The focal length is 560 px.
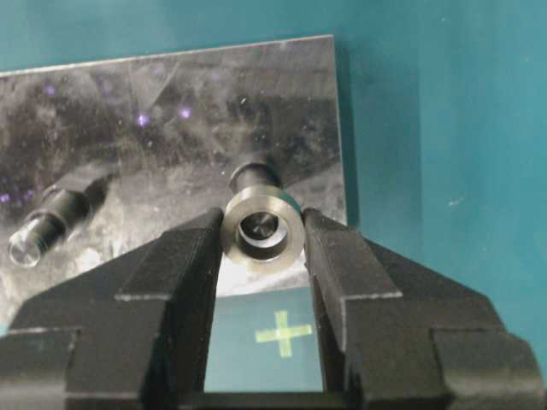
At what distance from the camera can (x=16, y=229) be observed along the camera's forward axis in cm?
22.3

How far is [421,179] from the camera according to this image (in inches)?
9.93

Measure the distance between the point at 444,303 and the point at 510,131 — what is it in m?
0.184

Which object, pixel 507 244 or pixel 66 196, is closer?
pixel 66 196

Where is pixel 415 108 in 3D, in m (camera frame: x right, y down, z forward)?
(0.063, -0.046, 0.242)

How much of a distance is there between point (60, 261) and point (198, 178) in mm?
67

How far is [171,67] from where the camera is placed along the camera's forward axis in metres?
0.208

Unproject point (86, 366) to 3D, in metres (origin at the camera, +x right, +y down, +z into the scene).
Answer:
(-0.024, 0.020, 0.074)

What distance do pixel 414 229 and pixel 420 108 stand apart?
0.056 meters

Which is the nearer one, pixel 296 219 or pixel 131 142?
pixel 296 219

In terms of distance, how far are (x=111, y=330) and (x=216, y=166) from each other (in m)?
0.143

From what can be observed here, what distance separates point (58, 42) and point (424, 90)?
0.155 m

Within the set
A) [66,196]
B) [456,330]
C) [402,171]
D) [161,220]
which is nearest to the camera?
[456,330]

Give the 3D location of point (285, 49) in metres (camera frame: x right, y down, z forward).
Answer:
(0.006, -0.061, 0.208)

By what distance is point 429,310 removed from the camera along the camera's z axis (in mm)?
87

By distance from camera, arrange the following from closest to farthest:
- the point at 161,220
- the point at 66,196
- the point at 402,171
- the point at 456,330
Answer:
the point at 456,330 < the point at 66,196 < the point at 161,220 < the point at 402,171

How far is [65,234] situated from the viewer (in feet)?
0.605

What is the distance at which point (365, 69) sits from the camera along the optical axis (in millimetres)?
236

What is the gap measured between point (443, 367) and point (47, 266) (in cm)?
19.2

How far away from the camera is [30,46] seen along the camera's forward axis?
227 mm

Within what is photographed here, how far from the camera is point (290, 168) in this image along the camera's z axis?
0.222 metres

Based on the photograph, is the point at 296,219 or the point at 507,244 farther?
the point at 507,244

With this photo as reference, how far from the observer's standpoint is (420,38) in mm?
233
